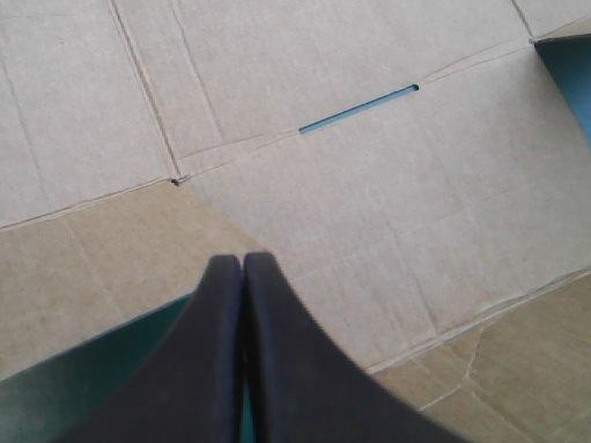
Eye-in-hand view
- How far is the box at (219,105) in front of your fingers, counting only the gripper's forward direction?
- 0.145 metres.
